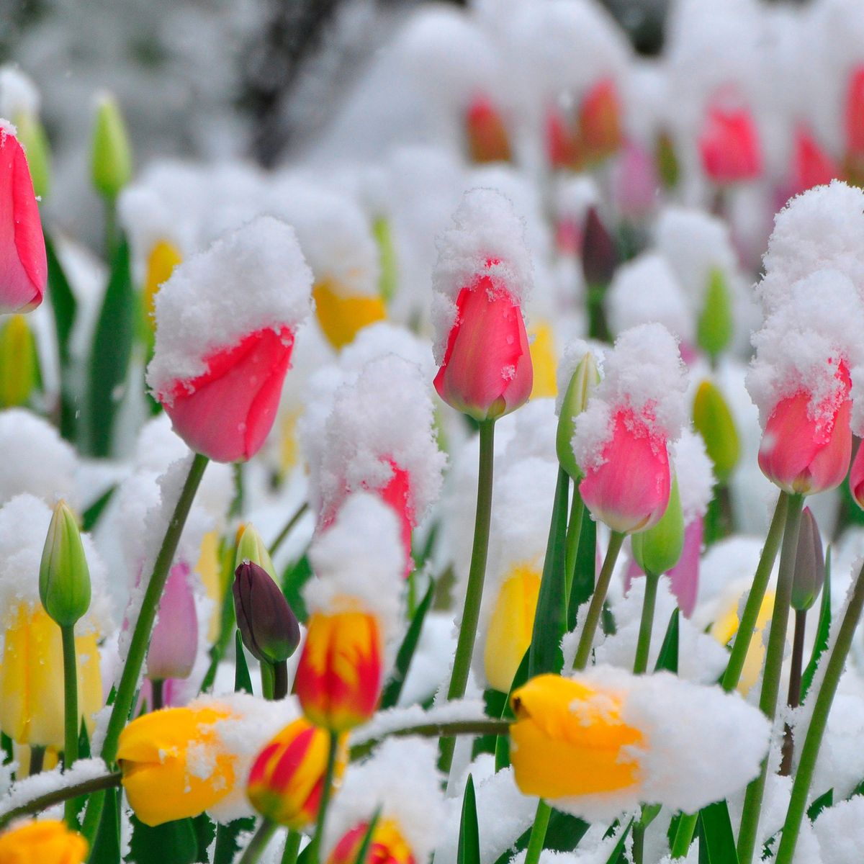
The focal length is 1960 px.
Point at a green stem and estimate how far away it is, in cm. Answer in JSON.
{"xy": [145, 632], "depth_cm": 79.1}
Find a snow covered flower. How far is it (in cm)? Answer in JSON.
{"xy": [631, 741], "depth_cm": 66.7}
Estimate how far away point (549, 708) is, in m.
0.672
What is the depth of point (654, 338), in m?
0.784
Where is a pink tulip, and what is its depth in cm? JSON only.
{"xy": [487, 354], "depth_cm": 82.1}
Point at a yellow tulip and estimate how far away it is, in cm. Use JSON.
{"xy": [570, 739], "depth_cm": 67.1}
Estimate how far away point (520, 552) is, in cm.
96.1
